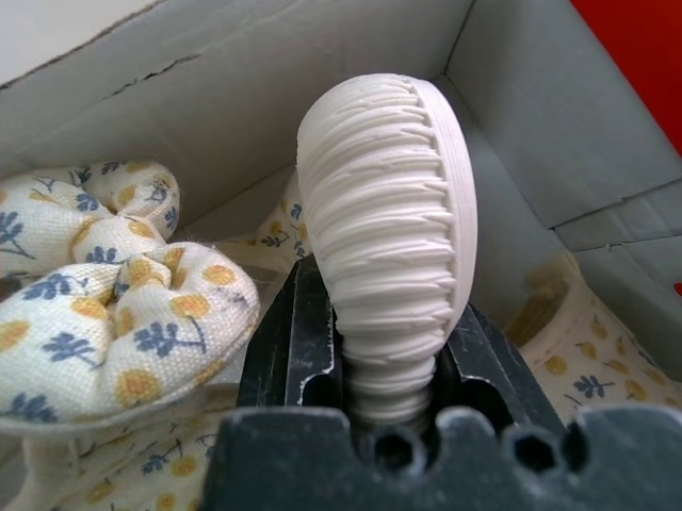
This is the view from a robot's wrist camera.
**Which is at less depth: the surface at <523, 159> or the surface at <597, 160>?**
the surface at <597, 160>

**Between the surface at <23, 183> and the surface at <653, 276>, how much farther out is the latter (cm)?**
About 3.0 cm.

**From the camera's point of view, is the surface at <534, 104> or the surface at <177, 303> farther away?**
The surface at <534, 104> is further away.

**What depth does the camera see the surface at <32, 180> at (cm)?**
I'd say 10.7 cm.

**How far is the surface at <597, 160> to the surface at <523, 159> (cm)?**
The distance is about 3.6 cm.

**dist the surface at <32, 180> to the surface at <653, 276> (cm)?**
It comes to 18.5 cm.

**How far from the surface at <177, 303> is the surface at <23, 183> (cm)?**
About 6.6 cm apart.

